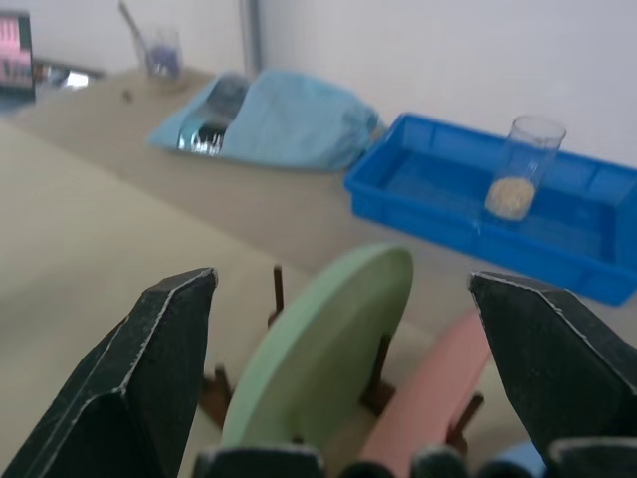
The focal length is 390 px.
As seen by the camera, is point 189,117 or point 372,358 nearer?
point 372,358

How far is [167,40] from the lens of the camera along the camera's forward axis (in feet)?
2.420

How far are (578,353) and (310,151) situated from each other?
0.520 metres

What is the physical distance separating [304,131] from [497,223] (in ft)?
0.976

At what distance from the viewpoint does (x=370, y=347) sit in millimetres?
265

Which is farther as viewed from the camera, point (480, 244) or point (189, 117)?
point (189, 117)

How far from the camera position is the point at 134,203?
52.8cm

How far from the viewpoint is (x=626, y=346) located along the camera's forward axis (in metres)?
0.063

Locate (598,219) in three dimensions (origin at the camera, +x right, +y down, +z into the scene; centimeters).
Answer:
(38.6, -2.7, 52.2)

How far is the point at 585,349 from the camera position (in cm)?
6.3

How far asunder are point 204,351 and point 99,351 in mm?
29

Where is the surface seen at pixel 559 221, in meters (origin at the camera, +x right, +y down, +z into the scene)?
(0.333, -0.024, 0.523)

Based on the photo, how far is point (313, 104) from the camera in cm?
60.7

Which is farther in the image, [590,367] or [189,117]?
[189,117]

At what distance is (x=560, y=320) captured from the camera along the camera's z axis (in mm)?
68

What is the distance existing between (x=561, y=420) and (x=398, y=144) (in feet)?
1.899

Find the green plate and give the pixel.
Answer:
[319,349]

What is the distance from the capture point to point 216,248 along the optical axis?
46.9 centimetres
